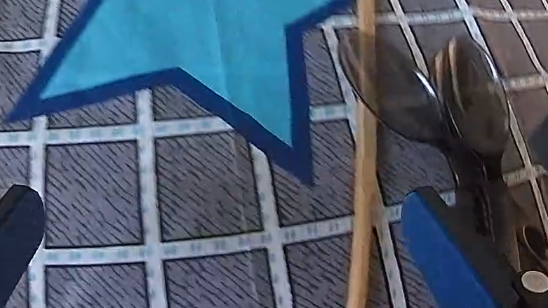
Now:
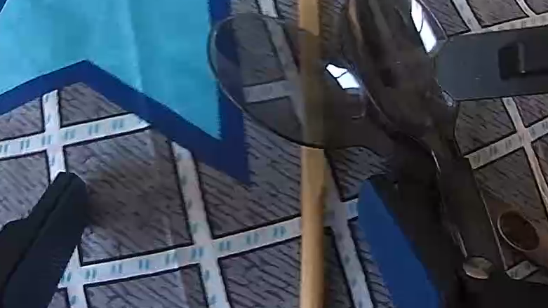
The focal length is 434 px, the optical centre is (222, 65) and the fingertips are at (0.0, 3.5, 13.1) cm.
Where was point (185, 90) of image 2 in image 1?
[264, 103]
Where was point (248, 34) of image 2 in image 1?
[317, 63]
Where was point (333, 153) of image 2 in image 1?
[379, 167]
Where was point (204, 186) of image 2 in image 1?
[275, 183]
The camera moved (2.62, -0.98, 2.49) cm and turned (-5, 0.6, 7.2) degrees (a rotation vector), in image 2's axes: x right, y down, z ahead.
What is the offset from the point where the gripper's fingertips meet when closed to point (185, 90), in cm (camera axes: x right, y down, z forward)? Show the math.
Same point in image 1: (264, 103)
Lens distortion: small
Without the rotation = (264, 103) rotated by (5, -0.6, -7.2) degrees = (261, 60)
Disparity in x = 261 − 185 = 76 px
Pixels from centre = 261 − 222 = 39 px
Depth = (focal length × move right − pixels from centre × move ahead) ÷ disparity = (434 × 2.62 − 39 × 2.49) ÷ 76 = (1137.08 − 97.11) ÷ 76 = 1039.97 ÷ 76 = 13.7 cm
Right of the camera = (x − centre x) × depth ÷ focal length = (185 − 222) × 13.7 ÷ 434 = -1.2 cm
Down from the camera = (y − centre y) × depth ÷ focal length = (90 − 65) × 13.7 ÷ 434 = 0.8 cm
Offset = (right, down, depth) − fingertips = (-1.2, 0.8, 13.7) − (0.0, 3.5, 13.1) = (-1.2, -2.7, 0.6) cm
Between the fingers? no
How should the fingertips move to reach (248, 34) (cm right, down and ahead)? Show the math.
Same point in image 1: (317, 63)
Lens distortion: small
Without the rotation = (317, 63) rotated by (5, -0.6, -7.2) degrees = (309, 13)
Disparity in x = 309 − 248 = 61 px
Pixels from centre = 309 − 222 = 87 px
Depth = (focal length × move right − pixels from centre × move ahead) ÷ disparity = (434 × 2.62 − 87 × 2.49) ÷ 61 = (1137.08 − 216.63) ÷ 61 = 920.45 ÷ 61 = 15.1 cm
Right of the camera = (x − centre x) × depth ÷ focal length = (248 − 222) × 15.1 ÷ 434 = 0.9 cm
Down from the camera = (y − centre y) × depth ÷ focal length = (34 − 65) × 15.1 ÷ 434 = -1.1 cm
Offset = (right, down, depth) − fingertips = (0.9, -1.1, 15.1) − (0.0, 3.5, 13.1) = (0.9, -4.6, 2.0) cm
Between the fingers? no
